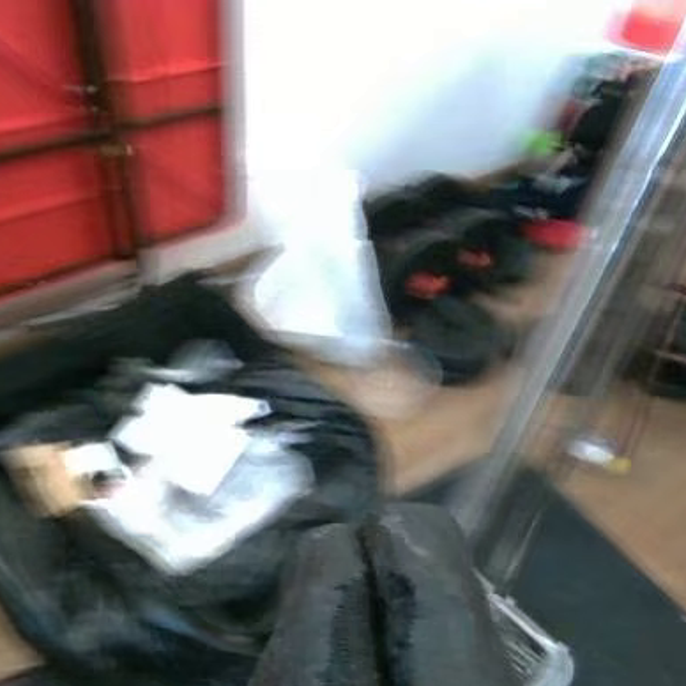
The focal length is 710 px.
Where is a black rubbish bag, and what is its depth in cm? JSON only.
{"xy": [145, 635], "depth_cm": 75.6}
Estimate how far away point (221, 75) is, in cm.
111.0
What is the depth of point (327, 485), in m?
0.93
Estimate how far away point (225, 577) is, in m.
0.83
